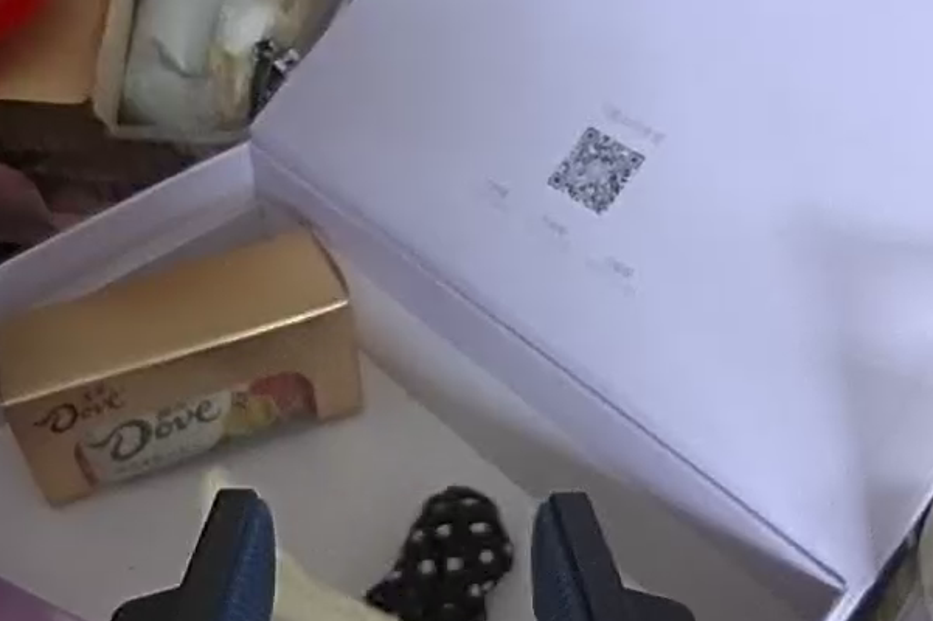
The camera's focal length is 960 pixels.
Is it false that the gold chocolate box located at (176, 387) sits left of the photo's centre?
No.
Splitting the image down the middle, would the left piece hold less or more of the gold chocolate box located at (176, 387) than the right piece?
More.
